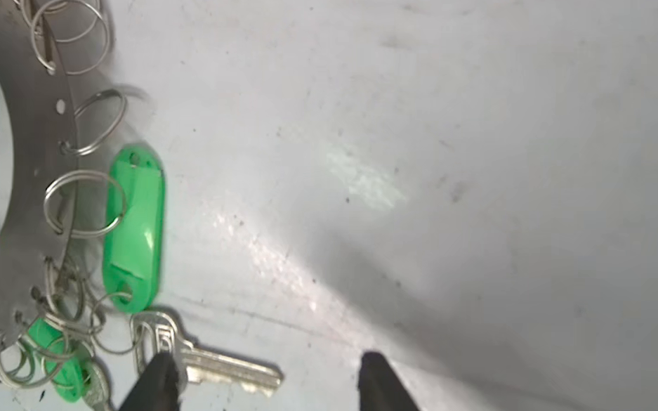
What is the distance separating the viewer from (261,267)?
12.9 centimetres

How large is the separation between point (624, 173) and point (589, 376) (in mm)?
37

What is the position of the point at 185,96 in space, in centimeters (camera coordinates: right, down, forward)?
(-4.1, -2.9, 12.6)

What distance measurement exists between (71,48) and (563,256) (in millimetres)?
146

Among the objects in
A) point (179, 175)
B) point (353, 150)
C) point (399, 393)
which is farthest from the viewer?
point (179, 175)

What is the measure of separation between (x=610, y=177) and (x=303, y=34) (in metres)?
0.067

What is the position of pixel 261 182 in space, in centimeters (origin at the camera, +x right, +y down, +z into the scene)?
(-1.8, -0.6, 12.3)

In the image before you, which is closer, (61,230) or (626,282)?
(626,282)

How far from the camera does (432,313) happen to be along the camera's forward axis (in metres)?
0.113

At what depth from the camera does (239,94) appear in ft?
0.393

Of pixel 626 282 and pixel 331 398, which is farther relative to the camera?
pixel 331 398

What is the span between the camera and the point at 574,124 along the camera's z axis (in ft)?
0.308

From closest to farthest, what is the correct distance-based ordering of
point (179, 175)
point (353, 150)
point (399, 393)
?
point (399, 393)
point (353, 150)
point (179, 175)

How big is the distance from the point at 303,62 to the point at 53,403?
156 millimetres

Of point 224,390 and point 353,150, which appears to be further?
point 224,390

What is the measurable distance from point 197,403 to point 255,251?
5.1cm

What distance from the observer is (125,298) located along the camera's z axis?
5.73 inches

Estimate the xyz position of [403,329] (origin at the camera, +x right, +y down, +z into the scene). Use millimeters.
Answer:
(16, 25, 117)

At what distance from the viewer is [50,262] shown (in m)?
0.137

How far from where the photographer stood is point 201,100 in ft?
0.410

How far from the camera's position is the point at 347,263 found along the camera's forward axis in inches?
4.68

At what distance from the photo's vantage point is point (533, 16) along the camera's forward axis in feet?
0.300
